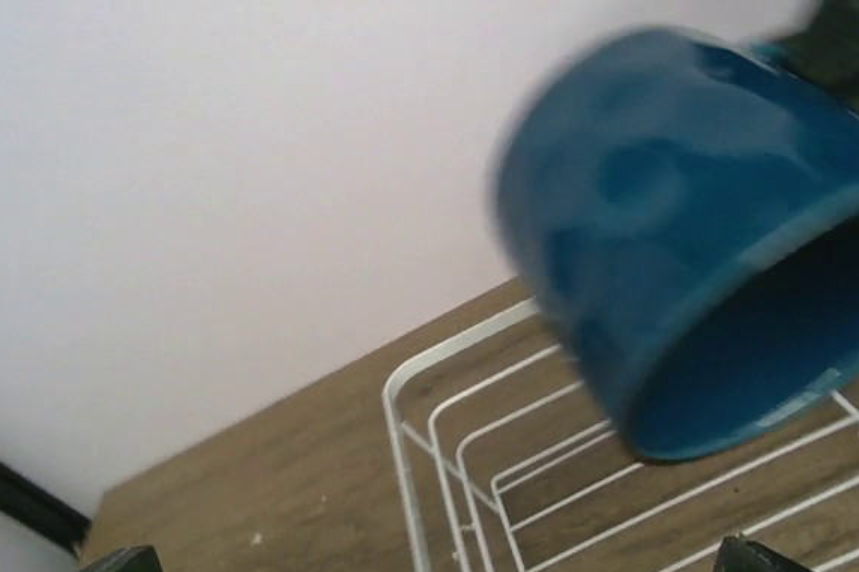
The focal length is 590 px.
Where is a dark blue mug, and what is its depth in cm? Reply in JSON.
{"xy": [703, 216], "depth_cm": 10.9}
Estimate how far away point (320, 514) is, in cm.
45.4
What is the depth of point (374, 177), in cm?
47.6
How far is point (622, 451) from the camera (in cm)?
37.0
